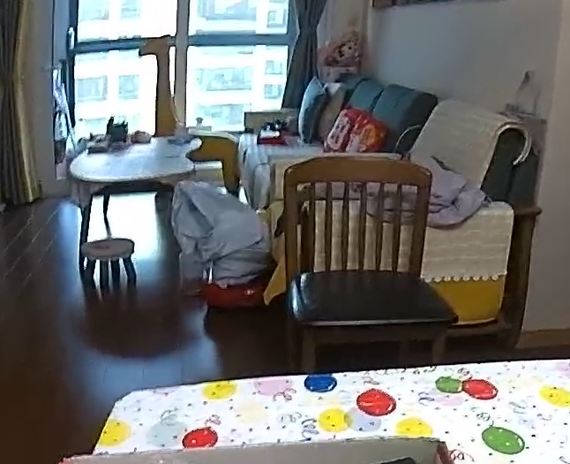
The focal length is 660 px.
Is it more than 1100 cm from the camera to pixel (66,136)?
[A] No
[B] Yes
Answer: A
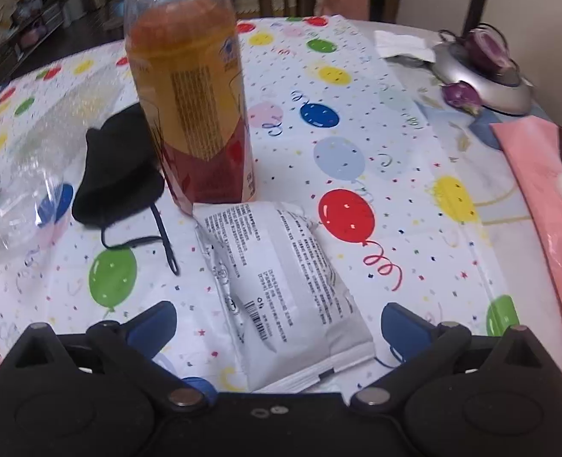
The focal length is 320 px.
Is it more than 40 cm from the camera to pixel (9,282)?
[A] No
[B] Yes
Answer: A
